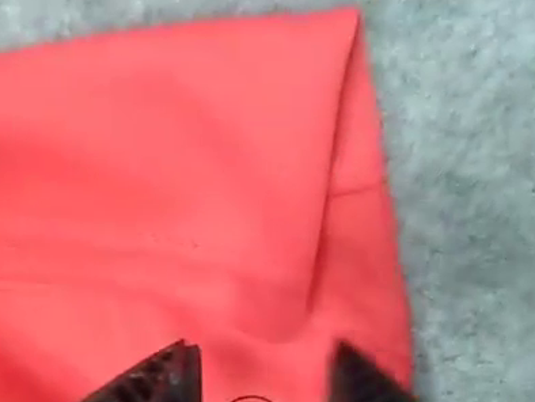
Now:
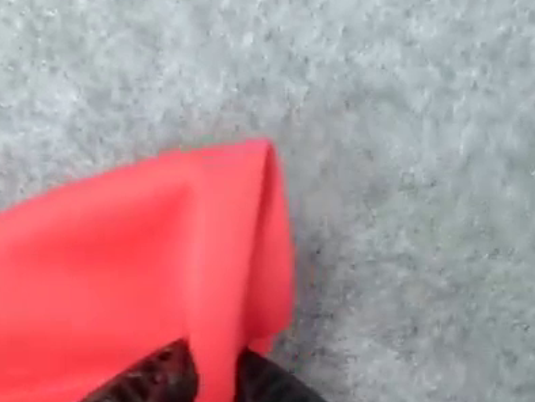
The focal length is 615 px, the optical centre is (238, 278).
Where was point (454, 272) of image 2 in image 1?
out of view
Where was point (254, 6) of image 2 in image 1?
out of view
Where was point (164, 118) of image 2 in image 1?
out of view
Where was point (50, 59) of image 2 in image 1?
out of view
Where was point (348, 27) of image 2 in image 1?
out of view
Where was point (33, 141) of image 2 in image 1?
out of view
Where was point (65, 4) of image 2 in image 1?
out of view
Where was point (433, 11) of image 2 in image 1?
out of view
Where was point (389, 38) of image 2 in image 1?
out of view
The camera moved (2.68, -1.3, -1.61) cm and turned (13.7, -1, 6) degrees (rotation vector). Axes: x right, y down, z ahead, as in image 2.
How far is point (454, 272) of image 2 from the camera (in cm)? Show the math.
Match in image 1: out of view, so can't triangulate
Estimated depth ≈ 14.6 cm
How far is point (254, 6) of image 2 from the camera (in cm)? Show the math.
Match in image 1: out of view, so can't triangulate
Estimated depth ≈ 13.2 cm
